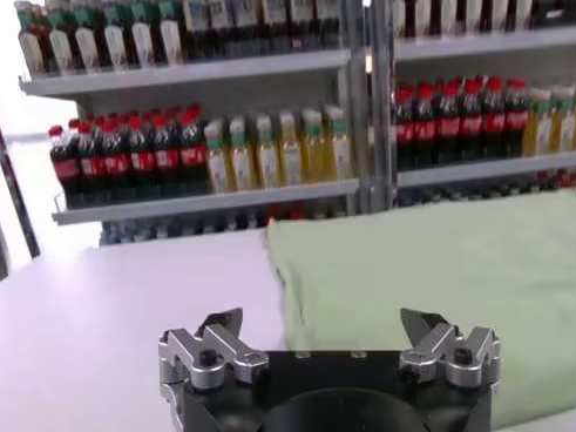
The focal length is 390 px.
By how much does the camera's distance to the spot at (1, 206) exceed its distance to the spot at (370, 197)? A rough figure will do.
Approximately 28 inches.
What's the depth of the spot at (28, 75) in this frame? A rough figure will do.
I'd say 43 inches.
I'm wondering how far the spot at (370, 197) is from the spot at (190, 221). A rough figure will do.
I get 25 inches.
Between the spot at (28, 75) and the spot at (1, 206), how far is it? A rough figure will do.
Estimated: 40 inches.
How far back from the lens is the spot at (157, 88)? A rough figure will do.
The spot at (157, 88) sits about 54 inches away.
